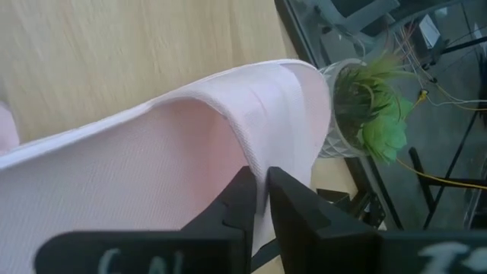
Along the tool axis, the shelf board at <114, 46> sits beyond the tool tip by 62 mm.
The lateral offset of the shelf board at <114, 46> from the gripper fingertips is 88 mm to the left.
In the wrist view, the vertical jog that puts the tool tip in line with the shelf board at <114, 46> is 54 mm up.
